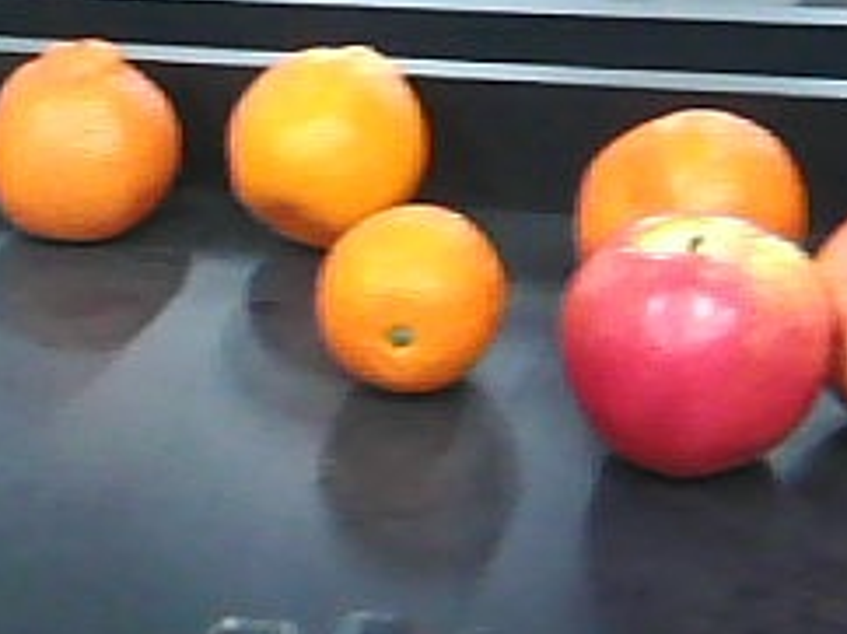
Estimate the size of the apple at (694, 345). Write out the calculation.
Physical size ~ 9.4 cm
Edge pixels: (561, 345), (831, 345)
Apparent size = 831 - 561 = 270 px
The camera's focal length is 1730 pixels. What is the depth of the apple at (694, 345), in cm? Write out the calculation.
Depth = focal length * physical size / apparent size = 1730 * 9.4 / 270 = 60.2 cm
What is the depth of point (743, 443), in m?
0.609
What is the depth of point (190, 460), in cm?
67.1
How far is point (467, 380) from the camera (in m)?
0.722
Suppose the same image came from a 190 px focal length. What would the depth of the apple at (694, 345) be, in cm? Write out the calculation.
Depth = focal length * physical size / apparent size = 190 * 9.4 / 270 = 6.6 cm
